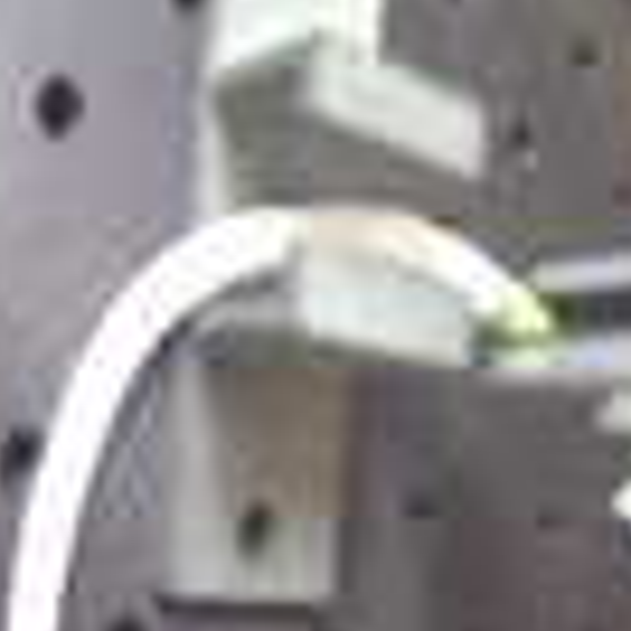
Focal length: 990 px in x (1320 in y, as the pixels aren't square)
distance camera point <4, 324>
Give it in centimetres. Approximately 12.1 centimeters.
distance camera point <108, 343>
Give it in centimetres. Approximately 12.2 centimeters.
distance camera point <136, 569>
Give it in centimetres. Approximately 13.2 centimeters.
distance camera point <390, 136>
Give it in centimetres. Approximately 12.3 centimeters.
